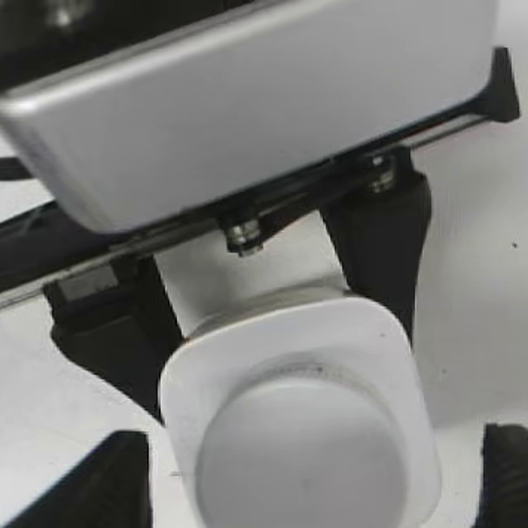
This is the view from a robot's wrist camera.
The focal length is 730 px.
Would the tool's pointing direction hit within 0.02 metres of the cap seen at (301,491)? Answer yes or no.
Yes.
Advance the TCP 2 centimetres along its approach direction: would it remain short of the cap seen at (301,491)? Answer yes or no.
No.
